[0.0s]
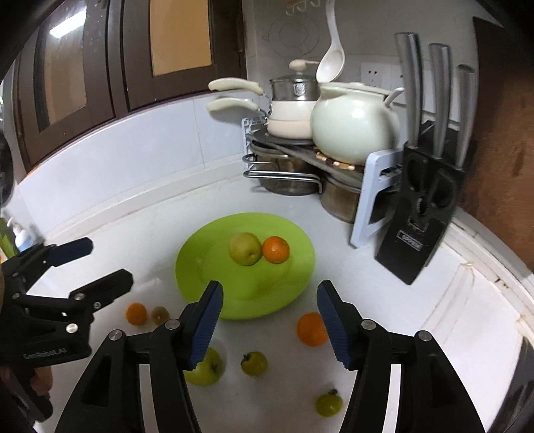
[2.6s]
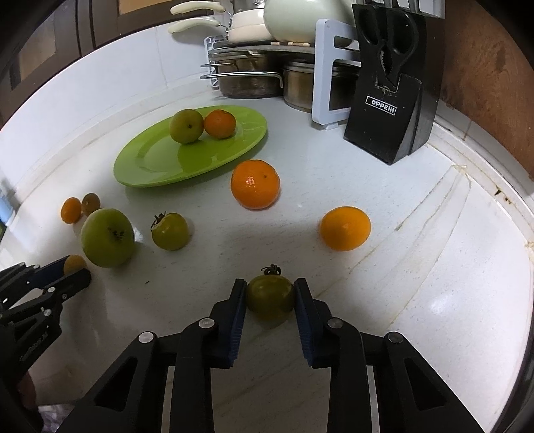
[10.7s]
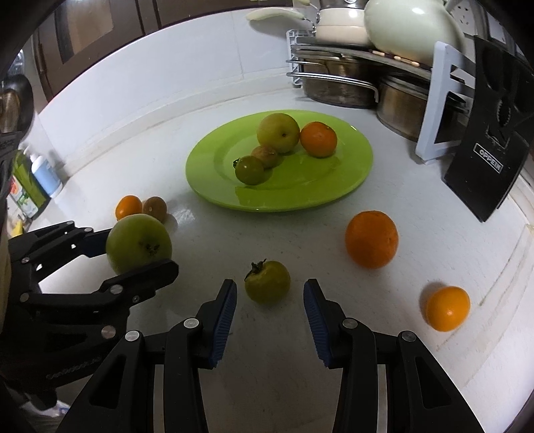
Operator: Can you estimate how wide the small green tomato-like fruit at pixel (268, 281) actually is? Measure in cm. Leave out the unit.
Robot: 3
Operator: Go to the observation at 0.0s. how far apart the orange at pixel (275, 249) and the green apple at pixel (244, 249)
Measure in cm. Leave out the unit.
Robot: 4
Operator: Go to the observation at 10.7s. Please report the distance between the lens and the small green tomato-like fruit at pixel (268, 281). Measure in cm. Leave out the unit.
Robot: 12
